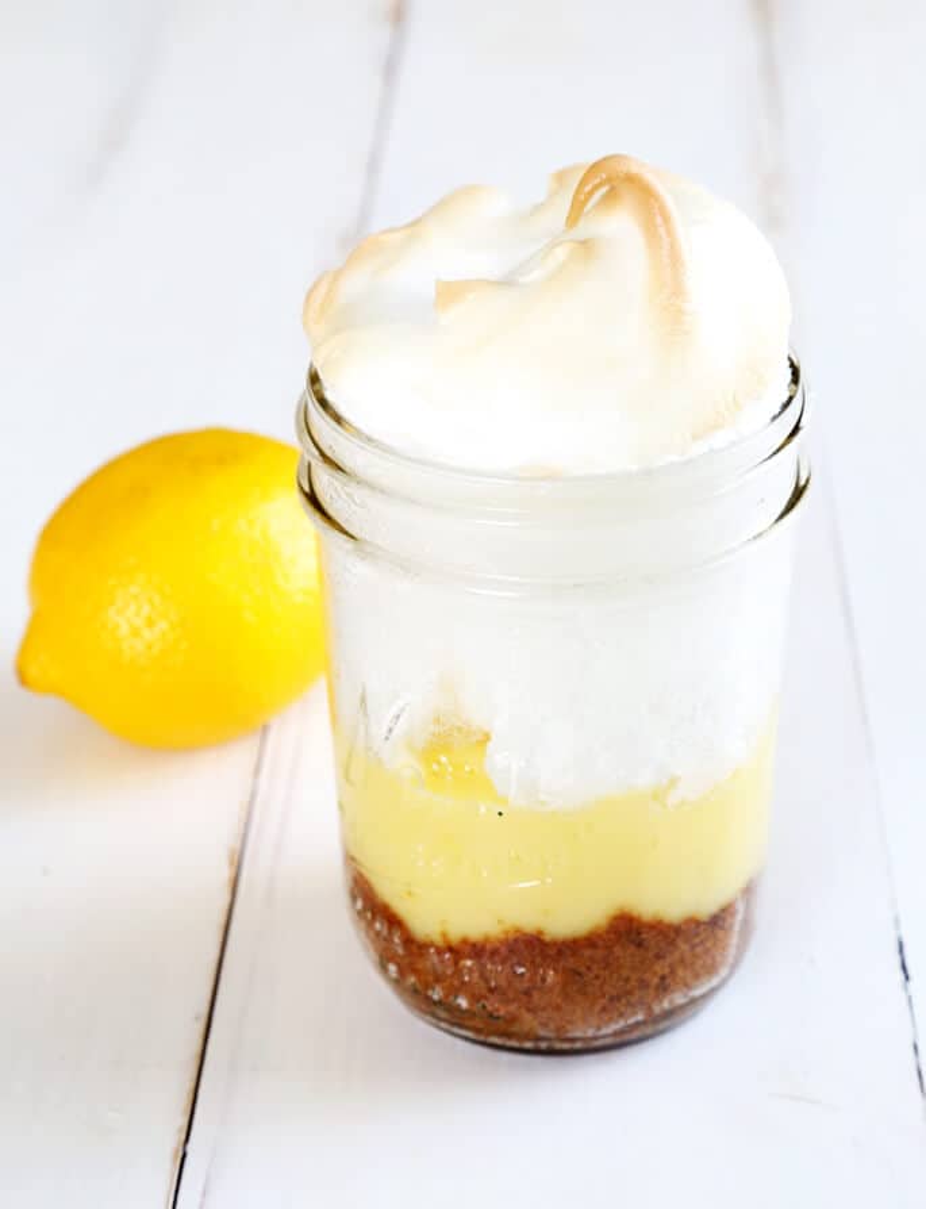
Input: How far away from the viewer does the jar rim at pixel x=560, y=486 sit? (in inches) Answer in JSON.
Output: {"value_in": 18.3}
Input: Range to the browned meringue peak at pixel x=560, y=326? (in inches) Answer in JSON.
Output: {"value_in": 18.5}
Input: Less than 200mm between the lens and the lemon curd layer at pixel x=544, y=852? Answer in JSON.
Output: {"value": false}
